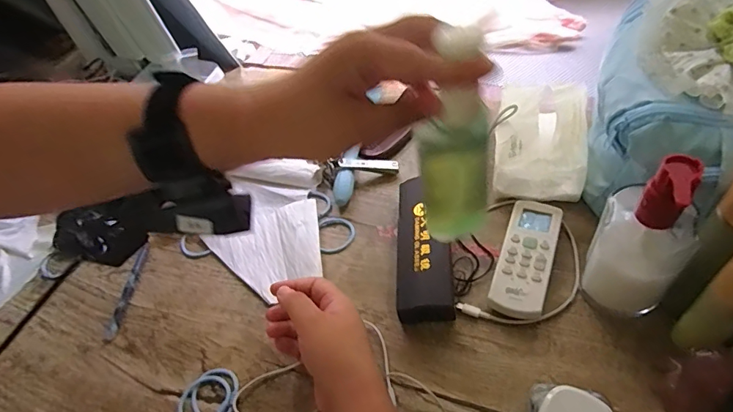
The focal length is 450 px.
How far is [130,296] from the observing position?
0.50 metres

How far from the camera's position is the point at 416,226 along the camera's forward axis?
460mm

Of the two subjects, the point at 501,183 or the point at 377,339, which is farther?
the point at 501,183

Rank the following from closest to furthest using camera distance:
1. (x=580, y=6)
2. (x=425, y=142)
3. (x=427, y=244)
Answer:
(x=425, y=142) < (x=427, y=244) < (x=580, y=6)

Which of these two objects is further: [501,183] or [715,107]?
[501,183]

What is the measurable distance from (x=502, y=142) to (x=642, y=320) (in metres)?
0.22

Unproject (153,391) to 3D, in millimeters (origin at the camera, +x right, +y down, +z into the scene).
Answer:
(-201, 176, 426)

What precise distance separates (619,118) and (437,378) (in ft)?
0.87

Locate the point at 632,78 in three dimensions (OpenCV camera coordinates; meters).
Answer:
(0.214, -0.102, 0.366)

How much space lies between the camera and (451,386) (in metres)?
0.39

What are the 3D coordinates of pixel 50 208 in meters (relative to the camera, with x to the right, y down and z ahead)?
(-0.223, 0.002, 0.328)

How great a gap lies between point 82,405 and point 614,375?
19.18 inches

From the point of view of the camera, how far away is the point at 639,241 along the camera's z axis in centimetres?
35.2

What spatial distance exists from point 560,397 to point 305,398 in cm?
21.4

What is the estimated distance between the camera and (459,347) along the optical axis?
0.41m

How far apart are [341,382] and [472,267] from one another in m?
0.19

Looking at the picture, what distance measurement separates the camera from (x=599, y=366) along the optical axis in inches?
14.93

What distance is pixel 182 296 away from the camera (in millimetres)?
492

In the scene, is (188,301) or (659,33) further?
(188,301)

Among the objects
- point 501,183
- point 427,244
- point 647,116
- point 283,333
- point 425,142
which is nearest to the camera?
point 425,142

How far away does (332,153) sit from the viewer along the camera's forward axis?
29.1cm

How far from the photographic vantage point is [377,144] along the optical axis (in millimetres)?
581

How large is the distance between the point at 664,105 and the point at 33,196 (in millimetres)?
458
